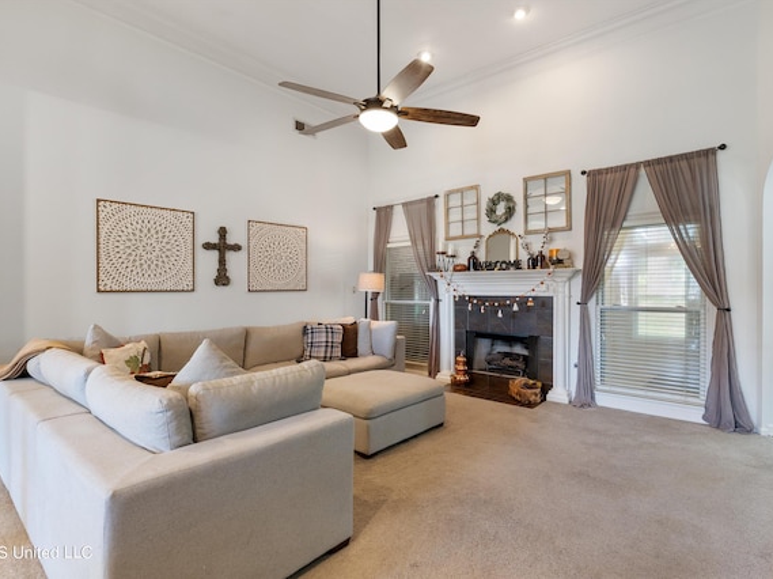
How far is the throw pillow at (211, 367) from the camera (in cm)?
188.1
